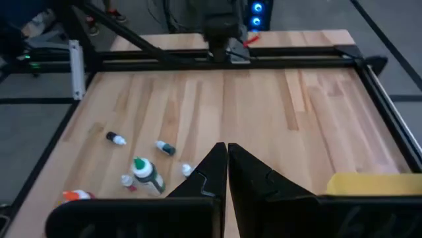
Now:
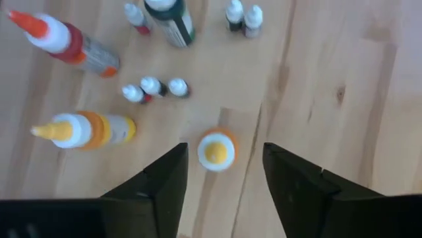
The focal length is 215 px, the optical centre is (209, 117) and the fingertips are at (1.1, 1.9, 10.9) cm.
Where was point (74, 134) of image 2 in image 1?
out of view
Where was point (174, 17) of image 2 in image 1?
[151, 180]
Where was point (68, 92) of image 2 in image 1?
out of view
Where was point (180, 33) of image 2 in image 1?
[155, 187]
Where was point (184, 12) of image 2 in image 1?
[156, 176]
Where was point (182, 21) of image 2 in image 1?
[156, 181]
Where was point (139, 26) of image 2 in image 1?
[129, 186]
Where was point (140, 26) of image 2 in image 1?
[130, 186]
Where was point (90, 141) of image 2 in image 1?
out of view
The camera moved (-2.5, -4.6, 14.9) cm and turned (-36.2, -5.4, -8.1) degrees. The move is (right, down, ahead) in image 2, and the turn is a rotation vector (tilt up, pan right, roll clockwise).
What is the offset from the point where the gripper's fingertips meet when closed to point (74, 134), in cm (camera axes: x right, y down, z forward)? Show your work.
Match in image 1: out of view, so can't triangulate
Depth ≈ 16.6 cm
Right of the camera = (x - centre x) × depth / focal length = (74 - 209) × 16.6 / 215 = -10.4 cm
Down from the camera = (y - centre y) × depth / focal length = (134 - 117) × 16.6 / 215 = 1.3 cm
Offset = (right, down, depth) - fingertips = (-10.4, 1.3, 16.6) - (1.1, 1.9, 10.9) = (-11.5, -0.6, 5.7) cm
Would closing now pinch that exact spot? no
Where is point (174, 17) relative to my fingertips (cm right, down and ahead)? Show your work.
Match in image 1: (151, 180)
Lens distortion: small, but the point shifts too little to triangulate reliably
Depth ≈ 19.1 cm
Right of the camera = (x - centre x) × depth / focal length = (174 - 209) × 19.1 / 215 = -3.1 cm
Down from the camera = (y - centre y) × depth / focal length = (17 - 117) × 19.1 / 215 = -8.9 cm
Offset = (right, down, depth) - fingertips = (-3.1, -8.9, 19.1) - (1.1, 1.9, 10.9) = (-4.2, -10.8, 8.2) cm
Would closing now pinch that exact spot? no
